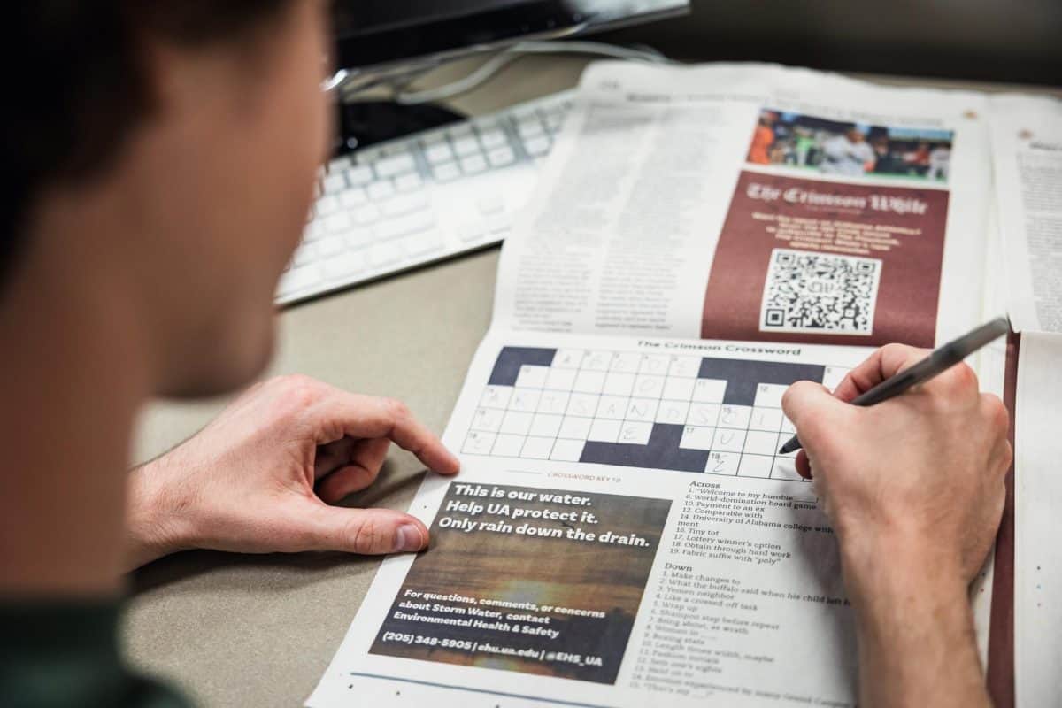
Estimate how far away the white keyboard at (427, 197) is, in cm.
103.1
